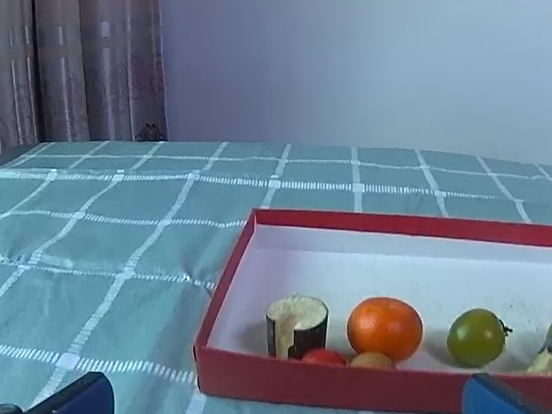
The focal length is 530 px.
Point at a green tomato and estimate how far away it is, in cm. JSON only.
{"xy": [476, 337], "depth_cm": 29.3}
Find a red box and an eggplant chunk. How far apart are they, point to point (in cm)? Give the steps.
Red box: at (447, 393), depth ≈ 26.0 cm
Eggplant chunk: at (297, 323), depth ≈ 28.8 cm
Difference in the image plane ≈ 8.5 cm
Depth difference = 28.8 - 26.0 = 2.8 cm
Total distance = sqrt(difference in the image plane^2 + depth difference^2) = sqrt(8.5^2 + 2.8^2) = 8.9 cm
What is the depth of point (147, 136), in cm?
140.5
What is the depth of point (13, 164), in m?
0.653
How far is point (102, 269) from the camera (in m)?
0.405
